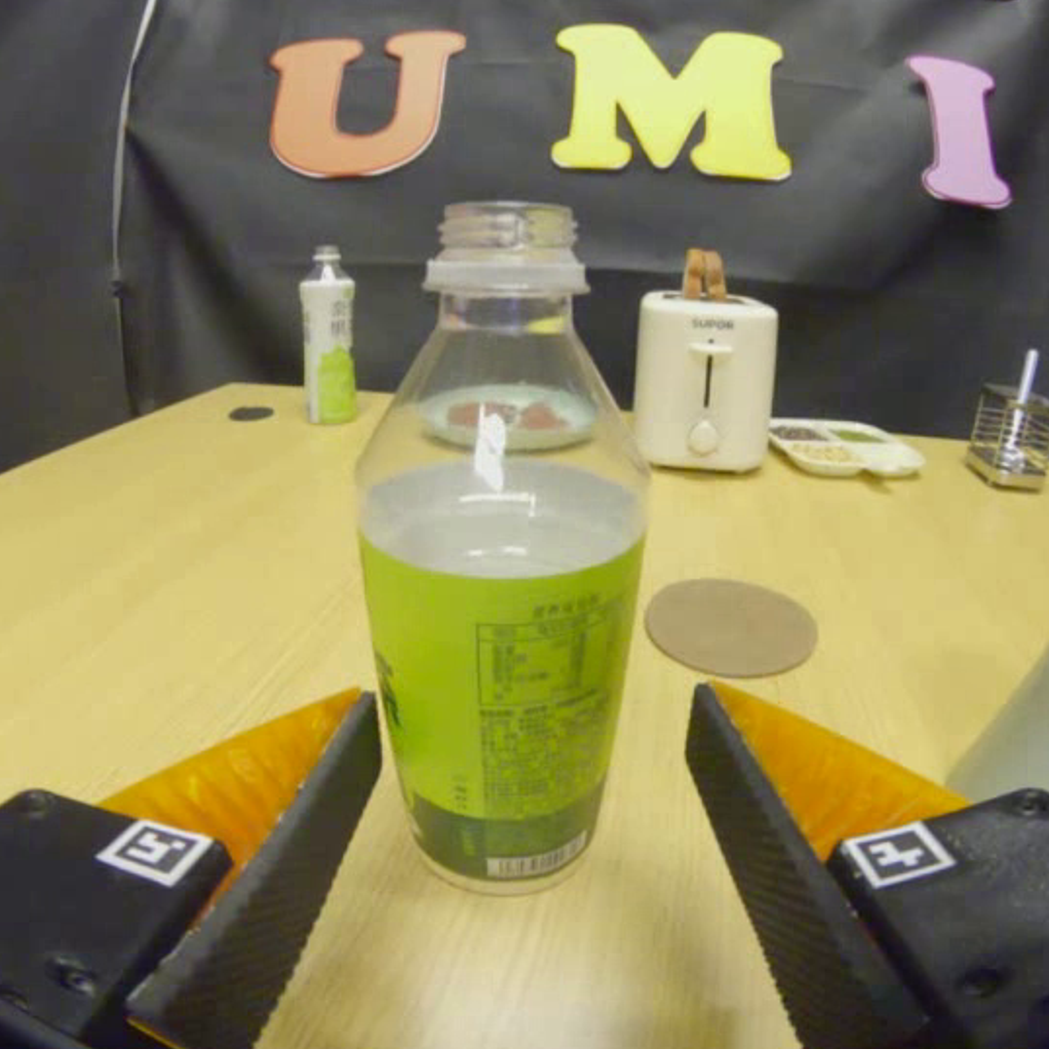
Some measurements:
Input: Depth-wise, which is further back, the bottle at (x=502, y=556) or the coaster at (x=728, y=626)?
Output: the coaster
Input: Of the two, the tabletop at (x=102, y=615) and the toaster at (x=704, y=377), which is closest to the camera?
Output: the tabletop
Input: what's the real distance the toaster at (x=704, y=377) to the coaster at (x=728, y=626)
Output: 26.0 centimetres
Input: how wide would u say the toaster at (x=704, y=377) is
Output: 11.5 centimetres
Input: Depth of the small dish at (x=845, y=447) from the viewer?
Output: 56.0 centimetres
